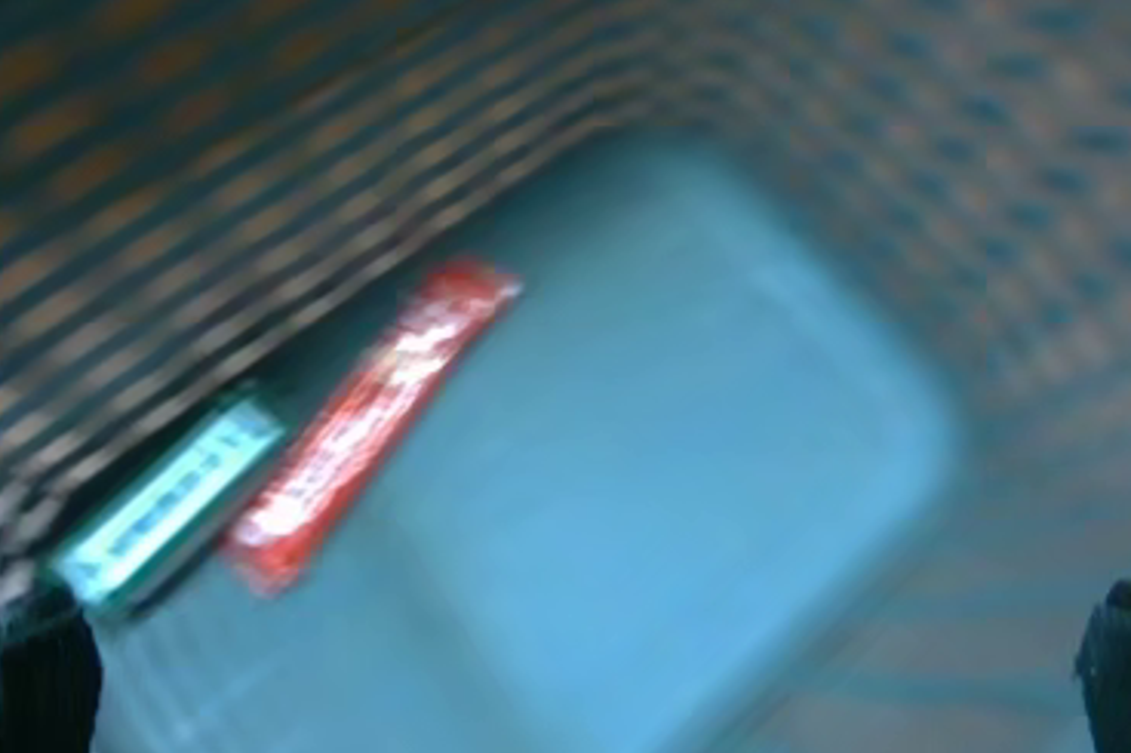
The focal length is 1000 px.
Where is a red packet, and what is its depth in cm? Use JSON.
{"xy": [351, 437], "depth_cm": 42.3}
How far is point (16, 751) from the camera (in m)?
0.08
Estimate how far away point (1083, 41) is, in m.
0.27
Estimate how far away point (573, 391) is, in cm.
44.5
